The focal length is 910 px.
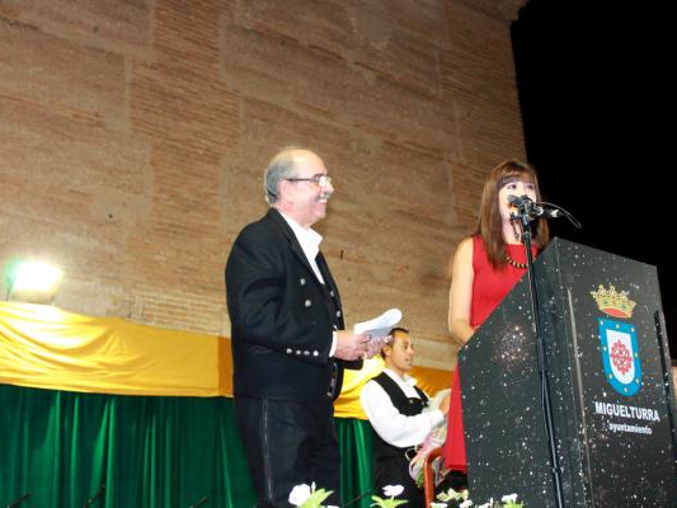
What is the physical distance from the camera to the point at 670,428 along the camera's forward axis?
2.58 m

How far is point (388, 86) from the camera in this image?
10.7m

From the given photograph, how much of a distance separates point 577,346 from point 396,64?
8.87 metres

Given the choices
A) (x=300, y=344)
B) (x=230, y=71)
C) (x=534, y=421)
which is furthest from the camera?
(x=230, y=71)

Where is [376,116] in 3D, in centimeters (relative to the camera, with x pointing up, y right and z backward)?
(158, 44, -1040)

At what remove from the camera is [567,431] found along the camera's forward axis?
2354 mm

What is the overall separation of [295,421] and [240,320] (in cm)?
38

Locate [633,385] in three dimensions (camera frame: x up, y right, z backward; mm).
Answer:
(-362, 811, -2499)

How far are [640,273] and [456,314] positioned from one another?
87 centimetres

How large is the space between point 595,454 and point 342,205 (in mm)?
7404

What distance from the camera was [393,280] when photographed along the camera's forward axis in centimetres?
972

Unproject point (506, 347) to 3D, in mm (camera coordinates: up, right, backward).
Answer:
(-269, 483, -2618)

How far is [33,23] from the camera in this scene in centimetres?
818

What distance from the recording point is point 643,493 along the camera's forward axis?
2.40m

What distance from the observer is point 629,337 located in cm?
257

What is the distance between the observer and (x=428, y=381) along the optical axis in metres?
9.06

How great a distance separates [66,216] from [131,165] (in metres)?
0.82

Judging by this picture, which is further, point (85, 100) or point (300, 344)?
point (85, 100)

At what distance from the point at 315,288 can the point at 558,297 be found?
1049mm

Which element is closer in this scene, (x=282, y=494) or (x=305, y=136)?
(x=282, y=494)

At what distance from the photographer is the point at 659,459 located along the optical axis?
2481 mm

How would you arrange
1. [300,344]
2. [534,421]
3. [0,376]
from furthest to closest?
[0,376], [300,344], [534,421]

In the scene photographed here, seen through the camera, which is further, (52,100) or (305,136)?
(305,136)
